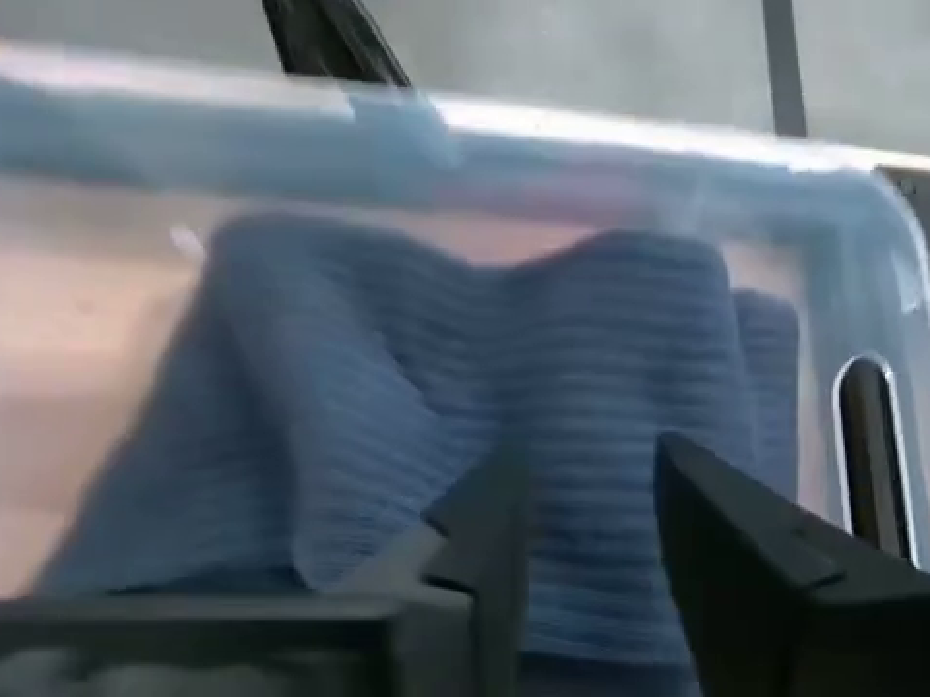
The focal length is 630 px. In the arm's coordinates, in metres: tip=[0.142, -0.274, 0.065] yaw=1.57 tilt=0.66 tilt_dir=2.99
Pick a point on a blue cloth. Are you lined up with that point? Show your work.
Blue cloth: pixel (489, 388)
Spot straight below the gripper: (577, 469)
Gap right in the image ≈ -0.018 m
Gap up in the image ≈ 0.019 m
Image right, in the arm's axes = (cos(yaw), sin(yaw)) = (cos(1.57), sin(1.57)) = (0.001, 1.000)
Image up, in the arm's axes = (-sin(yaw), cos(yaw)) = (-1.000, 0.001)
Move = gap right × image right + gap up × image up = -0.018 × (0.001, 1.000) + 0.019 × (-1.000, 0.001) = (-0.019, -0.018) m
Target = tip + move = (0.142, -0.274) + (-0.019, -0.018) = (0.123, -0.292) m
Length of the move = √((-0.019)² + (-0.018)²) = 0.026 m
Lined up (within 0.02 m)? 0.026 ≥ 0.02, so no
